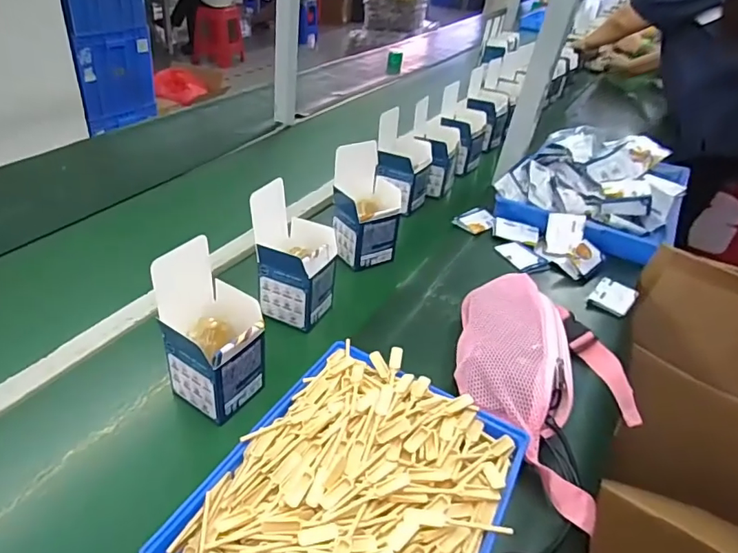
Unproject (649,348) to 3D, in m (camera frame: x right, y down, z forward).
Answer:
(0.485, 0.128, 0.965)

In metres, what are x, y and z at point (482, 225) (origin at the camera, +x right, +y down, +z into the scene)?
(0.201, -0.093, 0.956)

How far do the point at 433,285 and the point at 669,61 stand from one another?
1.15m

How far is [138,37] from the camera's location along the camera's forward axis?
223.5 centimetres

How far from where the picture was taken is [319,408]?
51.9cm

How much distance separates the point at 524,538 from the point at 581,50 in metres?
1.68

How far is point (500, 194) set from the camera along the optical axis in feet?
3.17

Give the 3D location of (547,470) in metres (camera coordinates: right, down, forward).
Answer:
(0.173, 0.194, 0.526)

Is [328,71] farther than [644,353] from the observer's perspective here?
Yes

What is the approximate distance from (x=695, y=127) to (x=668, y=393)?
2.793 ft

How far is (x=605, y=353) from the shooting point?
69.9 cm

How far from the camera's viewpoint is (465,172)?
1.17 metres

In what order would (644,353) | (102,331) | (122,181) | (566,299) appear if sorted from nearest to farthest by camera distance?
(102,331) < (566,299) < (644,353) < (122,181)

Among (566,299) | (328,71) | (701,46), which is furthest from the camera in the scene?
(328,71)

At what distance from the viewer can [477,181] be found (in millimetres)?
1298

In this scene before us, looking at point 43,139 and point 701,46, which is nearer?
point 701,46

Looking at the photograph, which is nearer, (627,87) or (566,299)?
(566,299)

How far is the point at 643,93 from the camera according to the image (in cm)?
190.7

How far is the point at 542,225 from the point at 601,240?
3.69 inches

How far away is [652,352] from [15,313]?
1086mm

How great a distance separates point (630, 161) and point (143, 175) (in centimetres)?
109.4

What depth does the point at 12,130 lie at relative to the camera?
1.95 metres

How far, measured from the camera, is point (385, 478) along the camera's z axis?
0.47 metres
